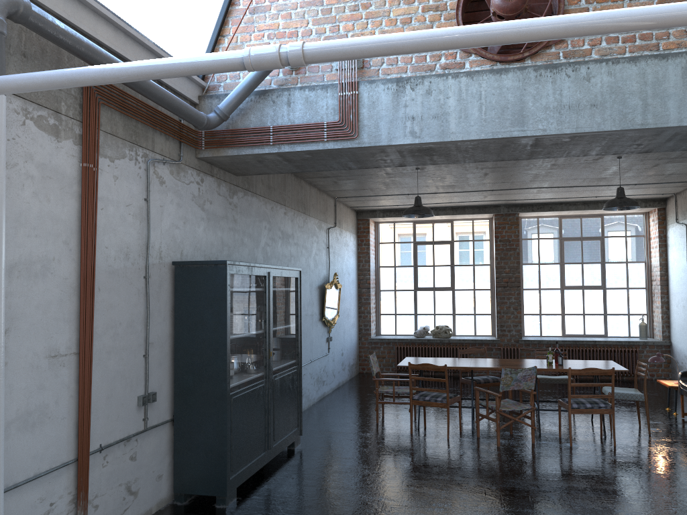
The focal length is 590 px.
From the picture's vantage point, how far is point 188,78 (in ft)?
20.1

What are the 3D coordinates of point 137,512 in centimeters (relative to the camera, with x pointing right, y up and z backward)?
(-178, -220, -513)

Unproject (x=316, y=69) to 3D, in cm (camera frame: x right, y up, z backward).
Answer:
(-27, 195, -617)

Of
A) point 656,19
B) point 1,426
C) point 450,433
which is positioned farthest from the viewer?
point 450,433

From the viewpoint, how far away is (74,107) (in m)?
4.45

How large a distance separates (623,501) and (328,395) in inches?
253

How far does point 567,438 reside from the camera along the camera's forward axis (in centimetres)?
787

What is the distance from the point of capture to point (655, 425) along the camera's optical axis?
28.2ft

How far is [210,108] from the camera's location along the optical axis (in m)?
6.31

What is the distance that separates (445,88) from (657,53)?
74.4 inches

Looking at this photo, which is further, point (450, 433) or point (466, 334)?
point (466, 334)

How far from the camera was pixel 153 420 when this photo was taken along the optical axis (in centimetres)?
541

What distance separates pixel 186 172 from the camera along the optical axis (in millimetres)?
6128

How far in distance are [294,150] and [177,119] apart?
120 centimetres

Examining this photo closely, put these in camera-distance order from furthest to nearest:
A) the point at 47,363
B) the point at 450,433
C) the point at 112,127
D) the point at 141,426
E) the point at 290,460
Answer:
the point at 450,433, the point at 290,460, the point at 141,426, the point at 112,127, the point at 47,363

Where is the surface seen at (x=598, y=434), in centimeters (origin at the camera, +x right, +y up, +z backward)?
(347, -241, -811)

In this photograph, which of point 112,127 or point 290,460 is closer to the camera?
point 112,127

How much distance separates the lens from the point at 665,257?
12.8 metres

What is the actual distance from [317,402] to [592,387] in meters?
5.55

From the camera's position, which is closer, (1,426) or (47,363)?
(1,426)

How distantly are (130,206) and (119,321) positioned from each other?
99 centimetres

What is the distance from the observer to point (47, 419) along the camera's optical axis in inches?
162

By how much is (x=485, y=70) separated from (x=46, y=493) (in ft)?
16.6
